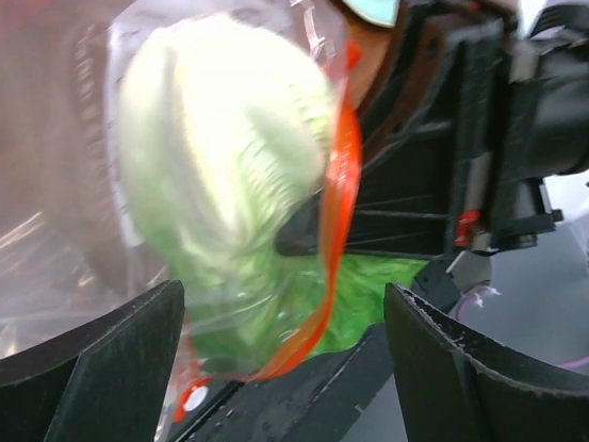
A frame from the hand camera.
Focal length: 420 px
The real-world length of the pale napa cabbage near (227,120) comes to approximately 15 cm.
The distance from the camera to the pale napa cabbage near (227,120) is 15 cm.
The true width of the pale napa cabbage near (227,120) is 7 cm.
